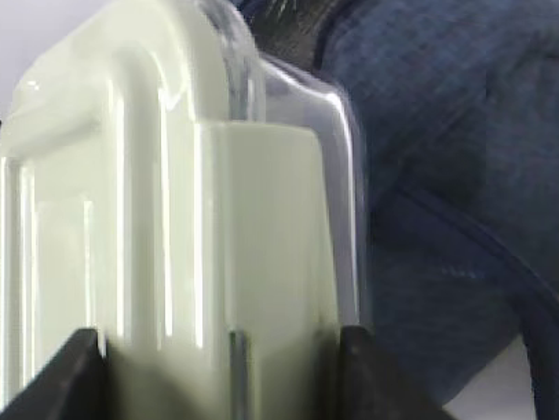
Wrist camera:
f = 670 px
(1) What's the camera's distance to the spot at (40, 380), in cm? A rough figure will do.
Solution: ~9 cm
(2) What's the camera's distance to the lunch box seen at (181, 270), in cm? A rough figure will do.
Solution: ~9 cm
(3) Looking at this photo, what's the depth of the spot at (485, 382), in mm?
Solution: ~358 mm
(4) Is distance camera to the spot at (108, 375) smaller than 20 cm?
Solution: yes
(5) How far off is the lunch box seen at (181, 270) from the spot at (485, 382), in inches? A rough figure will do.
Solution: ~12 in
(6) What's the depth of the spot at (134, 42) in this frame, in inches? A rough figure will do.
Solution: ~4 in
